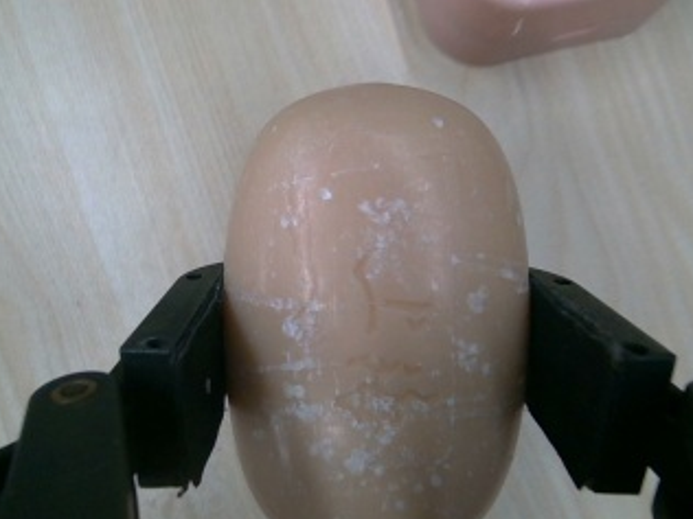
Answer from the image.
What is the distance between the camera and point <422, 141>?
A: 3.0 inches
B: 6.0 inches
A
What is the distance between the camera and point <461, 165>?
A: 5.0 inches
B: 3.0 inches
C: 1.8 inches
B
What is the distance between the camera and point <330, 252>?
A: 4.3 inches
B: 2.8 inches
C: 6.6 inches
B
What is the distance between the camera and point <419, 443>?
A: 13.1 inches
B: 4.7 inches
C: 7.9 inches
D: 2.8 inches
D
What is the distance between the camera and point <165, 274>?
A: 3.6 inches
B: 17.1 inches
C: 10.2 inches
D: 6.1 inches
D
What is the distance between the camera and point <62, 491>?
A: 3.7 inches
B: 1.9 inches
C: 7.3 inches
B
